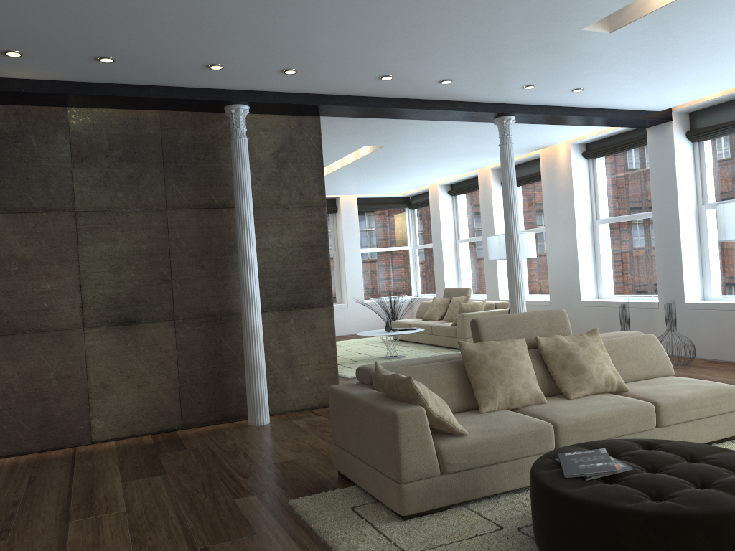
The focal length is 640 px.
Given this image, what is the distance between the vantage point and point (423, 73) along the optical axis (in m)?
5.52

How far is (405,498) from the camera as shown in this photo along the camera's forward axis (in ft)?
10.7

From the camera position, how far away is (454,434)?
348cm

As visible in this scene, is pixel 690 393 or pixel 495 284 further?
pixel 495 284

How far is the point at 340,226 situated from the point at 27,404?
29.7ft

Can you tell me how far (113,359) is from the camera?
555 centimetres

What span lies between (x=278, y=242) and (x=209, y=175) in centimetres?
89

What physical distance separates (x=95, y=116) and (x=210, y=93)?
102cm

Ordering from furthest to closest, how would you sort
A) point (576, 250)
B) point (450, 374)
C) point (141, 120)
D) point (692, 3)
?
point (576, 250), point (141, 120), point (692, 3), point (450, 374)

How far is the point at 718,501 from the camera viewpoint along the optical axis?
2370 millimetres

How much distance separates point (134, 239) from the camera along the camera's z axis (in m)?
5.65

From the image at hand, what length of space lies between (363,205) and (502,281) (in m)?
4.12

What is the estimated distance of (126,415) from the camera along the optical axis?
18.3 feet

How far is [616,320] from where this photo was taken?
345 inches

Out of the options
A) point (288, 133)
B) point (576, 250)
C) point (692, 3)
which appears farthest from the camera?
point (576, 250)

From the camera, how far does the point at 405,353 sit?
989cm

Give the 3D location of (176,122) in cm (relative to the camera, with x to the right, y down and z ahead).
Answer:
(-174, -140, 582)

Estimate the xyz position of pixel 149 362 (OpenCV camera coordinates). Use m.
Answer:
(-1.94, 0.78, 5.67)

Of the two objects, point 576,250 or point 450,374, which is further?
point 576,250

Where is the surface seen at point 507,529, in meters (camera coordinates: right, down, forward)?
(0.68, 1.22, 3.06)

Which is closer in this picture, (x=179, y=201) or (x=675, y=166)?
(x=179, y=201)

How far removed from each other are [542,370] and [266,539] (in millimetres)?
2143

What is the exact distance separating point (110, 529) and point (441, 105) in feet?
15.7
